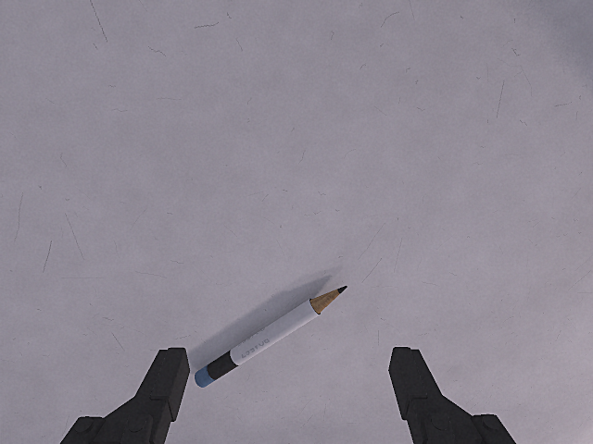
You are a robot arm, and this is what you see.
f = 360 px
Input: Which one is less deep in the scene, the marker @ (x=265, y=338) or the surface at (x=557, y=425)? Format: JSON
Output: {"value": "marker @ (x=265, y=338)"}
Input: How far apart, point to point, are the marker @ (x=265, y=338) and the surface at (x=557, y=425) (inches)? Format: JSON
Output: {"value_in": 18.0}
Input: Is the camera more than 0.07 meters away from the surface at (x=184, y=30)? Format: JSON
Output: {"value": true}
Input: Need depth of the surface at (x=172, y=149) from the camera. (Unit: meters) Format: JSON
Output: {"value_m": 0.164}
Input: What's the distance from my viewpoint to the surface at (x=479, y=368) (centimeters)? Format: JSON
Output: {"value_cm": 33.5}
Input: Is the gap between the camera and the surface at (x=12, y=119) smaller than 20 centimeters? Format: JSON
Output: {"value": true}
